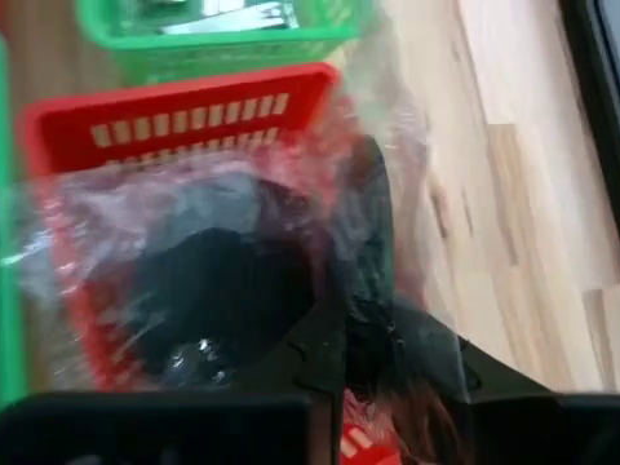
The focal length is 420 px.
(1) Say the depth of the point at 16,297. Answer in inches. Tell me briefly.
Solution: Its depth is about 4.9 in.
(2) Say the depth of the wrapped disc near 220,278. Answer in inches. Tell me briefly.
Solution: Its depth is about 6.0 in.
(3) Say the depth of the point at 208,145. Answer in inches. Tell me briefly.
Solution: Its depth is about 7.2 in.
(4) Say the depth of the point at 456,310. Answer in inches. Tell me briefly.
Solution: Its depth is about 9.2 in.
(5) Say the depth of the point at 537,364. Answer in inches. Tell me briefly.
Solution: Its depth is about 9.6 in.
